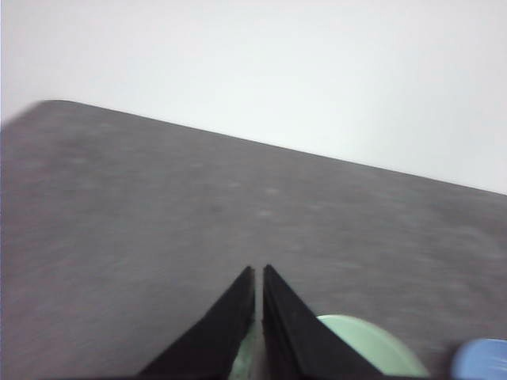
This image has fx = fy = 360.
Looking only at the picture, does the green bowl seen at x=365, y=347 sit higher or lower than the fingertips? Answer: lower
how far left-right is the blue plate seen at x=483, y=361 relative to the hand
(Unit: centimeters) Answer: right by 25.0
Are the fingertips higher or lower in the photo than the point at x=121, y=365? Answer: higher
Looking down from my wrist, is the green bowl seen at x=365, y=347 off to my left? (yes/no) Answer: no
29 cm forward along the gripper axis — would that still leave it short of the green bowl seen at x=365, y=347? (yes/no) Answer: no
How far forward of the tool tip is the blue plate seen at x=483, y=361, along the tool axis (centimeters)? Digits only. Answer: 20.6
